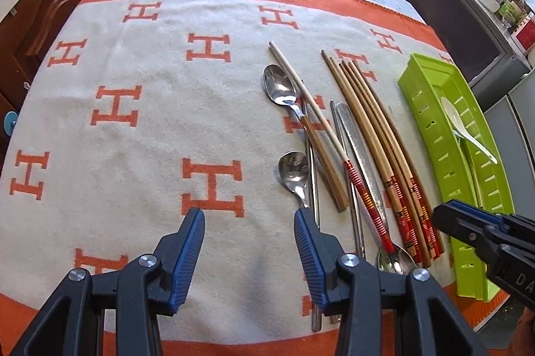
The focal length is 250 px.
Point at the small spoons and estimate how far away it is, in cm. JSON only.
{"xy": [294, 170], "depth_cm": 18.9}
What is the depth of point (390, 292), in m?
0.064
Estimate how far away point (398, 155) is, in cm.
21.6
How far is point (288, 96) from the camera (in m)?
0.227
